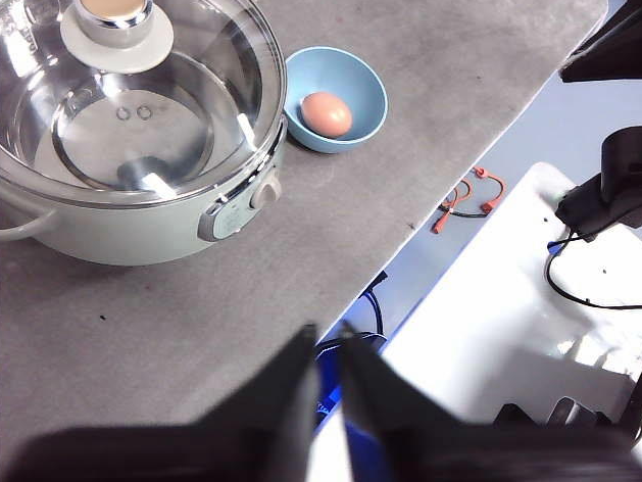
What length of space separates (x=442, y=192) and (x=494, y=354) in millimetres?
187

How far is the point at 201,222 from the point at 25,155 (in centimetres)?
14.5

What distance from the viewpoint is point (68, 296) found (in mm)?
403

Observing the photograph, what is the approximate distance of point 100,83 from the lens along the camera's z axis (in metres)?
0.418

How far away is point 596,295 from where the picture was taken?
529mm

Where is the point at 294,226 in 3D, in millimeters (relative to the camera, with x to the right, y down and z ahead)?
(-27, -15, 477)

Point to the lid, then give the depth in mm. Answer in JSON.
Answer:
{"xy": [213, 67], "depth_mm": 439}

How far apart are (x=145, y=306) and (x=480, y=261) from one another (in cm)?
35.2

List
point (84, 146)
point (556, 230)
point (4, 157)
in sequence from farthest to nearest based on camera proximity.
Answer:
1. point (556, 230)
2. point (84, 146)
3. point (4, 157)

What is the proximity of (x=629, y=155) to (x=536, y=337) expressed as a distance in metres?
0.203

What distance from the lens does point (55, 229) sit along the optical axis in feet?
1.073

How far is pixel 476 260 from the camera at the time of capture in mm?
519

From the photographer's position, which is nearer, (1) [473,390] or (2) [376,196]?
(1) [473,390]

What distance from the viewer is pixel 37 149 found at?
0.381m

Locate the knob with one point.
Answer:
(114,8)

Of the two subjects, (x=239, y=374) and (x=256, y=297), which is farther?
(x=256, y=297)

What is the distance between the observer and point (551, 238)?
21.56 inches

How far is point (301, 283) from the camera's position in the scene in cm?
45.5

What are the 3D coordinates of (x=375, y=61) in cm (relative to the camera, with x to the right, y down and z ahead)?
(6.8, -22.6, 58.6)
